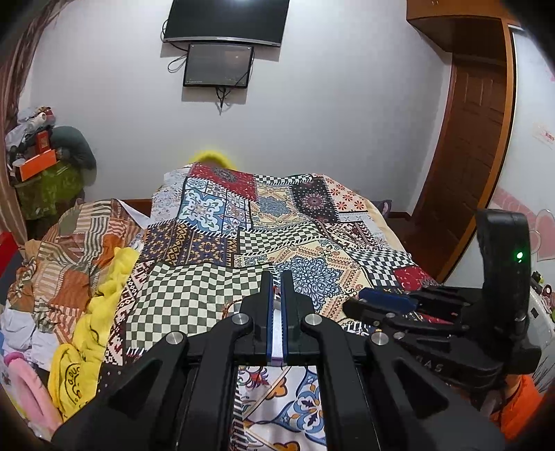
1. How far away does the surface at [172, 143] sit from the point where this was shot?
~1.201 m
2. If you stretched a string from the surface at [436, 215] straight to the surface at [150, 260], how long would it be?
~2.209 m
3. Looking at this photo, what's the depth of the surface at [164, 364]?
~0.049 m
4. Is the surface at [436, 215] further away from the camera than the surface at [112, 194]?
yes
